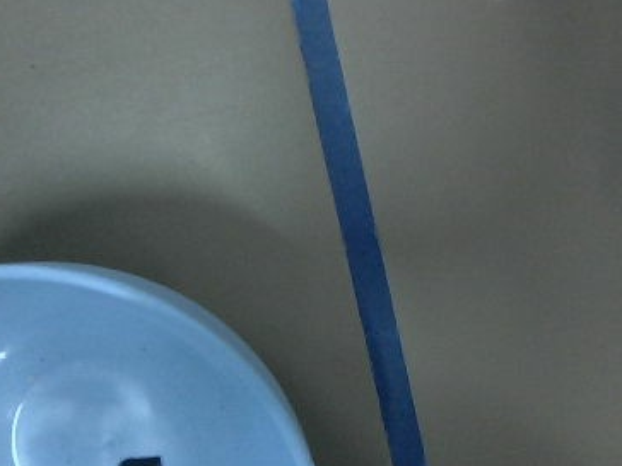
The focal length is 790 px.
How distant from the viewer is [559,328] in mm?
223

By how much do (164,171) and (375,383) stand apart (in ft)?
0.276

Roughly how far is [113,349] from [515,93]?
12.9 cm

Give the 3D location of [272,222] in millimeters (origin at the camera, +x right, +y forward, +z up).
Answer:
(-11, 221, 3)

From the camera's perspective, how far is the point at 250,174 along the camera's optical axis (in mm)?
219

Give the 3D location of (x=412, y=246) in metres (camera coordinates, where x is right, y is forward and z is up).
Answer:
(0.028, 0.220, -0.004)

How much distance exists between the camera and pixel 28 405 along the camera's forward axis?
0.226m

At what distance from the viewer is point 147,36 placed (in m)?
0.214

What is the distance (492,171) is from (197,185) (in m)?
0.082

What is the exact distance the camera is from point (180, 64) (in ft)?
0.704

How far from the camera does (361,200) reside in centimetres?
21.9

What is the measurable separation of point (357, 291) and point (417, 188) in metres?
0.033

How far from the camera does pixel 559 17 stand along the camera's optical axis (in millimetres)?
209

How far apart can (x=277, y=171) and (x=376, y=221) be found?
3.1cm

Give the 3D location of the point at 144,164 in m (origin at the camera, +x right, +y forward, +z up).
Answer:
(-0.046, 0.220, 0.019)

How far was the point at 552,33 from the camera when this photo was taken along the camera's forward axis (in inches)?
8.25

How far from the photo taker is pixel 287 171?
0.218 metres

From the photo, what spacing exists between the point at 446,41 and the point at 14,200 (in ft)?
0.419
